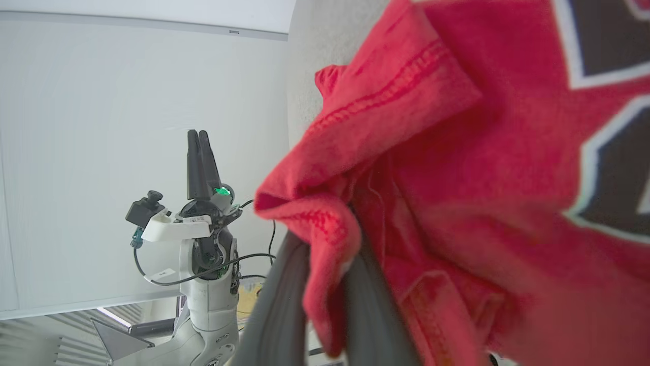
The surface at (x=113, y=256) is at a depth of 699mm.
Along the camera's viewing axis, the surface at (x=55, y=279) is 653mm out.
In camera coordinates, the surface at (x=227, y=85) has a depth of 817mm.
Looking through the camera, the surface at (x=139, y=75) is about 746mm away.
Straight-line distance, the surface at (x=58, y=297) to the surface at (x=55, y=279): 51mm.
